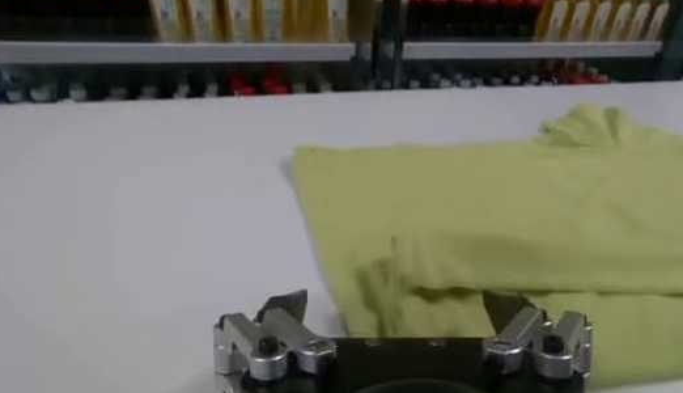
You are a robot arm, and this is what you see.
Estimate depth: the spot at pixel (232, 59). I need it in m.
Approx. 0.963 m
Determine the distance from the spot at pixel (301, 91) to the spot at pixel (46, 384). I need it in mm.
Approx. 1036 mm
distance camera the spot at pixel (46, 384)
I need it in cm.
Approx. 20.8 cm
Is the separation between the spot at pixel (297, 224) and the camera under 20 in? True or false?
True
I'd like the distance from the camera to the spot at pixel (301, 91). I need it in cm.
Approx. 117.5 cm
